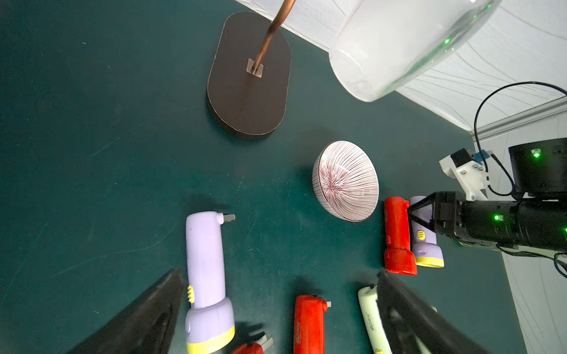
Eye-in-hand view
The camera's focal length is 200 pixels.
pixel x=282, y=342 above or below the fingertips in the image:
Below
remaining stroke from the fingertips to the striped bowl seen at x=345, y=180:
22.8 cm
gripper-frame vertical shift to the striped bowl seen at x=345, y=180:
7.5 cm down
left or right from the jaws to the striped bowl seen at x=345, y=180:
Right
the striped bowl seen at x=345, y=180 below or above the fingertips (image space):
Above
